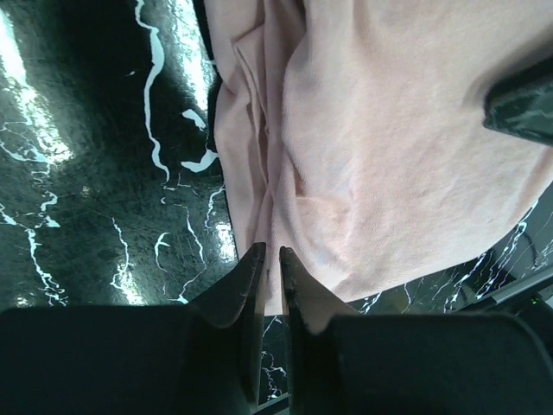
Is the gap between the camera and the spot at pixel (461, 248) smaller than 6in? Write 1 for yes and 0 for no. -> 0
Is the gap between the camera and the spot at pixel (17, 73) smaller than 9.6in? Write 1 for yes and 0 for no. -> 1
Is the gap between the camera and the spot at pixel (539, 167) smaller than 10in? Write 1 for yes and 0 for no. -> 1
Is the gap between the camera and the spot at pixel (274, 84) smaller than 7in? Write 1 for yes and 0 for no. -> 1
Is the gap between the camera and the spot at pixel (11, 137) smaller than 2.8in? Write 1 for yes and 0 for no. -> 0
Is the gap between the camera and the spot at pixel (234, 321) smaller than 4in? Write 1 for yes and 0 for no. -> 1
